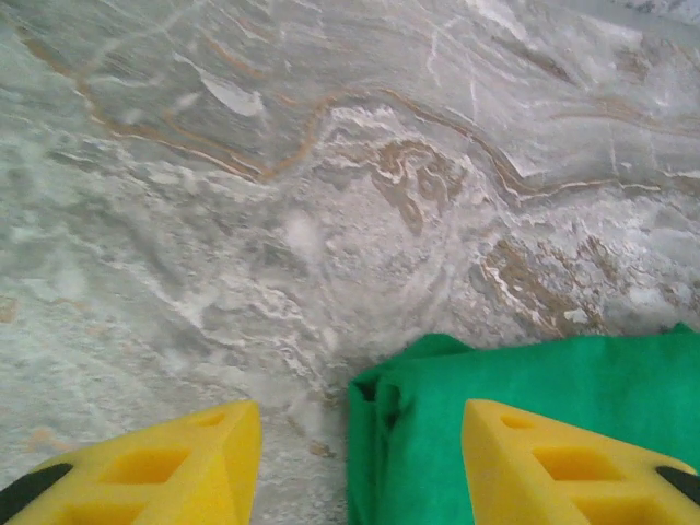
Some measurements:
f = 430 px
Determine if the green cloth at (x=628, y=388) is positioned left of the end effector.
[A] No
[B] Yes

A

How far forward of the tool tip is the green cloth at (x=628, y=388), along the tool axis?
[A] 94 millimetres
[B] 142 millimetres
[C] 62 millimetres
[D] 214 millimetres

A

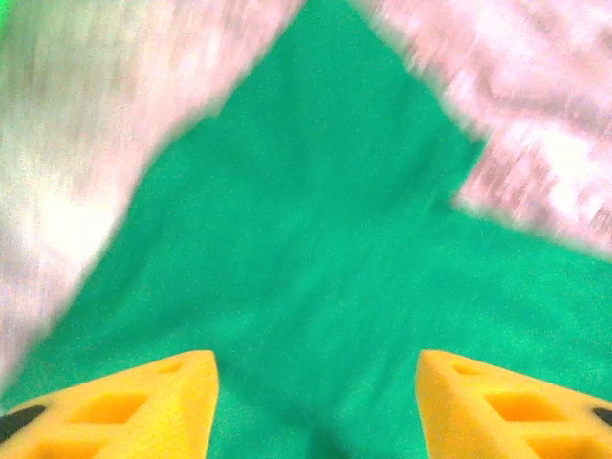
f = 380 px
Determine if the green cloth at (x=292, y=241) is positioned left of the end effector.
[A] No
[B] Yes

B

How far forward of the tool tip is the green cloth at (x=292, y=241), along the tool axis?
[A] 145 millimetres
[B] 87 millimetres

A

